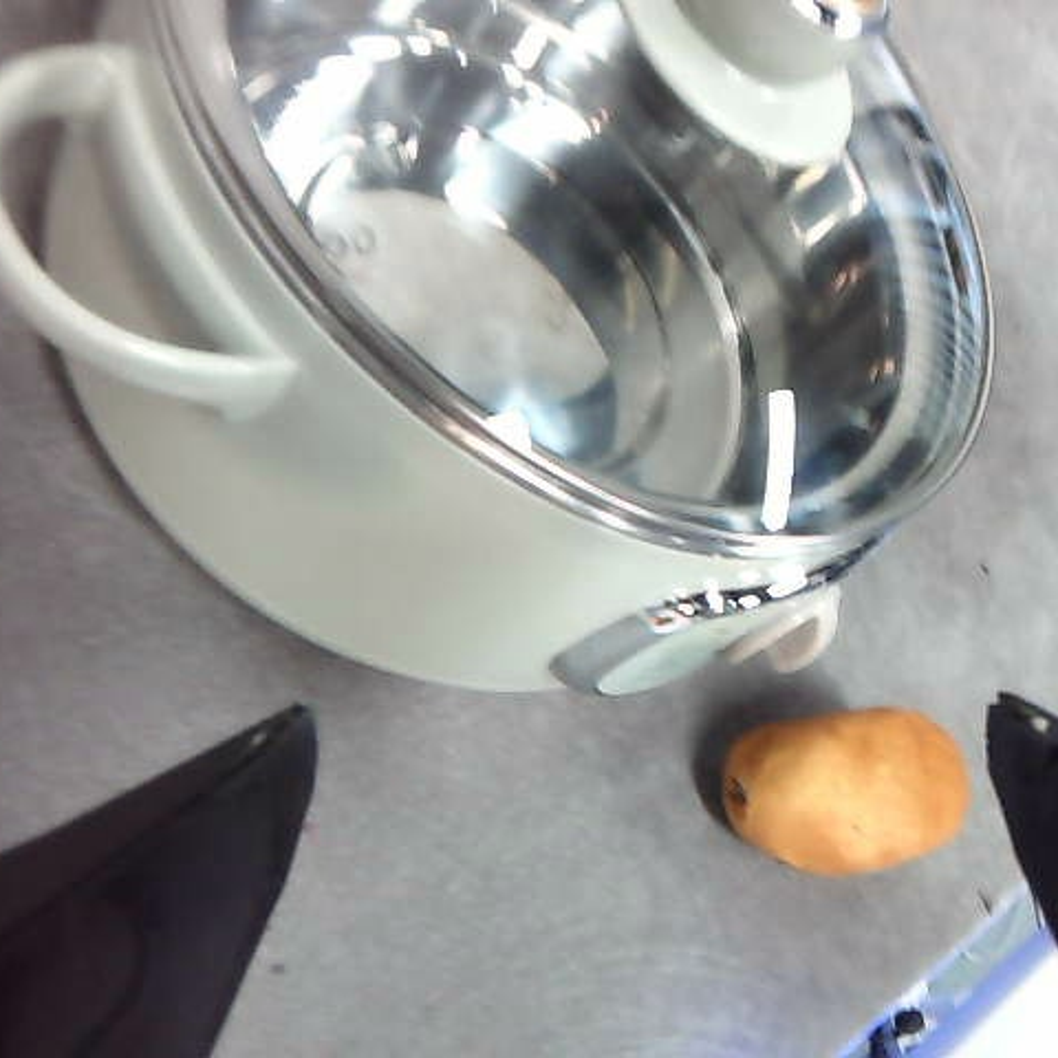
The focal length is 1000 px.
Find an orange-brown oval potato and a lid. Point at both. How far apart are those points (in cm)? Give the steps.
Orange-brown oval potato: pixel (860, 792), depth ~ 34.6 cm
Lid: pixel (713, 342), depth ~ 37.8 cm
Gap in the image plane ~ 16.9 cm
Depth gap = 37.8 - 34.6 = 3.2 cm
Total distance = sqrt(gap in the image plane**2 + depth gap**2) = sqrt(16.9**2 + 3.2**2) = 17.2 cm
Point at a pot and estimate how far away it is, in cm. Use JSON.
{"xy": [532, 336], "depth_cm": 38.3}
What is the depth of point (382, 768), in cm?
29.8
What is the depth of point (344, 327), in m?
0.183
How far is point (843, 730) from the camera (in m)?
0.356
